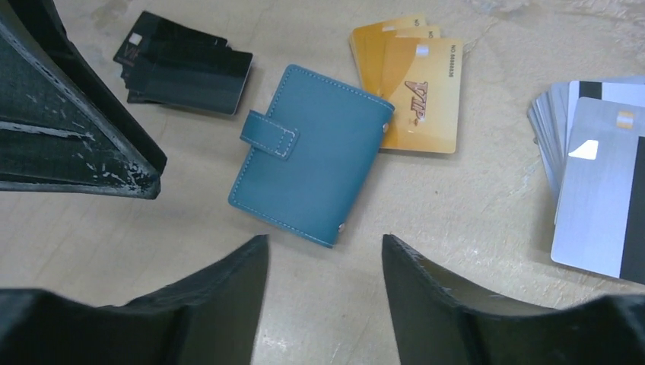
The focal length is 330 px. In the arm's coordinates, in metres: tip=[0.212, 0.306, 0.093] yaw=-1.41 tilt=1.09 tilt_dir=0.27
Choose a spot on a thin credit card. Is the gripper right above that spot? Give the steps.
Thin credit card: pixel (422, 62)
Where the gripper would land: (350, 256)
Error right in the picture ~ 0.057 m
Error up in the picture ~ 0.133 m
Picture right, in the arm's axes = (cos(yaw), sin(yaw)) = (cos(-1.41), sin(-1.41)) = (0.160, -0.987)
Picture up, in the arm's axes = (-sin(yaw), cos(yaw)) = (0.987, 0.160)
Move = error right * picture right + error up * picture up = 0.057 * (0.160, -0.987) + 0.133 * (0.987, 0.160) = (0.140, -0.035) m
Target = tip + move = (0.212, 0.306) + (0.140, -0.035) = (0.352, 0.271) m
Distance to move = sqrt(0.140**2 + (-0.035)**2) = 0.144 m
Lined up (within 0.02 m)? 0.144 >= 0.02, so no
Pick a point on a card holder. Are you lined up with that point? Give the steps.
Card holder: pixel (314, 140)
Where the gripper would land: (350, 256)
Error right in the picture ~ -0.018 m
Error up in the picture ~ 0.073 m
Picture right, in the arm's axes = (cos(yaw), sin(yaw)) = (cos(-1.41), sin(-1.41)) = (0.160, -0.987)
Picture up, in the arm's axes = (-sin(yaw), cos(yaw)) = (0.987, 0.160)
Move = error right * picture right + error up * picture up = -0.018 * (0.160, -0.987) + 0.073 * (0.987, 0.160) = (0.069, 0.029) m
Target = tip + move = (0.212, 0.306) + (0.069, 0.029) = (0.281, 0.335) m
Distance to move = sqrt(0.069**2 + 0.029**2) = 0.075 m
Lined up (within 0.02 m)? 0.075 >= 0.02, so no
